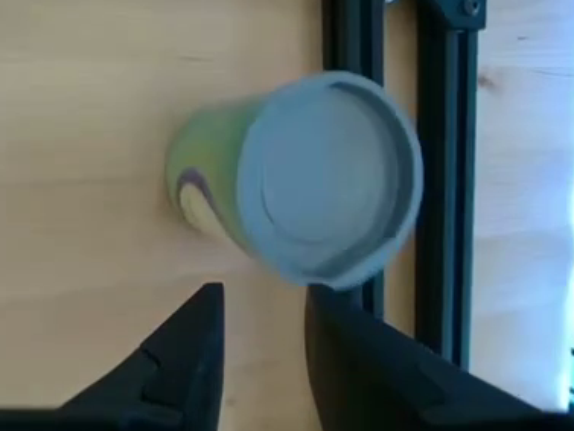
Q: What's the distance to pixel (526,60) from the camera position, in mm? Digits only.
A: 293
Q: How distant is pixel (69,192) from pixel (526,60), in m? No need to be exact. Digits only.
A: 0.26
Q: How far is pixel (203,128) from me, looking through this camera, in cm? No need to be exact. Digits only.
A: 19
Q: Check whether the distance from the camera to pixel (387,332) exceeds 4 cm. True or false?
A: True
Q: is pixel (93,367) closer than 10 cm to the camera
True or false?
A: False
